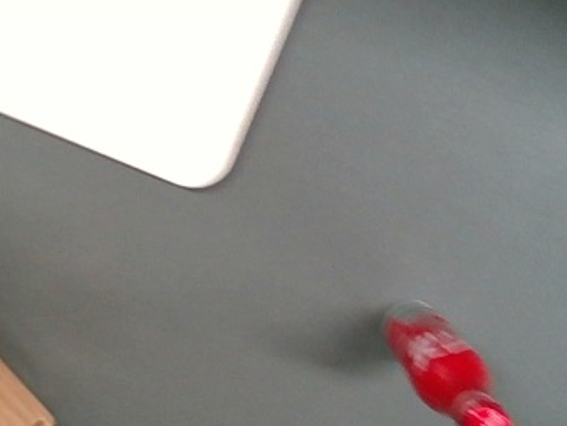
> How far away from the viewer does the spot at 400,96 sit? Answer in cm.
Approx. 56.3 centimeters.
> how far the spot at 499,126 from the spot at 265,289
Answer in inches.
Approx. 9.4 inches.
